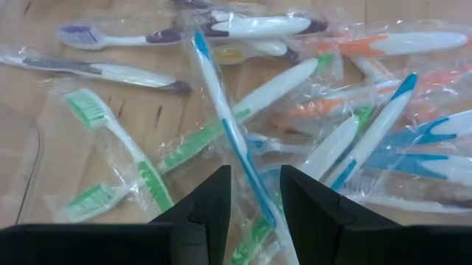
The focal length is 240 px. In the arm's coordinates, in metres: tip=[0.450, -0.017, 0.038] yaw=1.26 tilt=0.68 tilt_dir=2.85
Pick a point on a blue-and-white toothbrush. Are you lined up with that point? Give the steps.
Blue-and-white toothbrush: pixel (232, 136)
Where the gripper would land if lowered vertically: (257, 182)
Error right in the picture ~ -0.013 m
Error up in the picture ~ 0.024 m
Picture right, in the arm's axes = (cos(yaw), sin(yaw)) = (cos(1.26), sin(1.26)) = (0.306, 0.952)
Picture up, in the arm's axes = (-sin(yaw), cos(yaw)) = (-0.952, 0.306)
Move = error right * picture right + error up * picture up = -0.013 * (0.306, 0.952) + 0.024 * (-0.952, 0.306) = (-0.027, -0.005) m
Target = tip + move = (0.450, -0.017) + (-0.027, -0.005) = (0.423, -0.022) m
Distance to move = sqrt((-0.027)**2 + (-0.005)**2) = 0.027 m
Lined up (within 0.02 m)? 0.027 >= 0.02, so no
